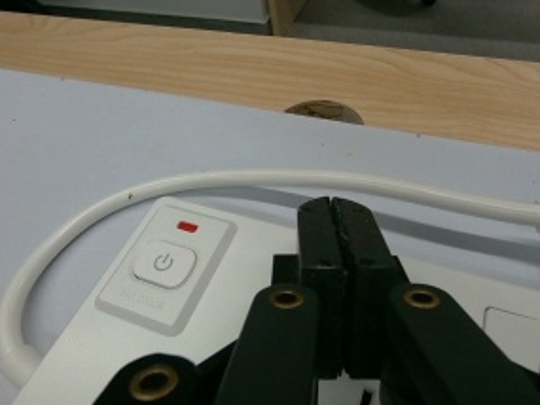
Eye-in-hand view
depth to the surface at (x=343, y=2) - 1.556 m
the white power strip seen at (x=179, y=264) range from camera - 0.121 m
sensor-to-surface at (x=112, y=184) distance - 0.186 m
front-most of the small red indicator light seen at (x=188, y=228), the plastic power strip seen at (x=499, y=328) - the plastic power strip
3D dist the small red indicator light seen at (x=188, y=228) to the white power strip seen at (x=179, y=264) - 0.013 m
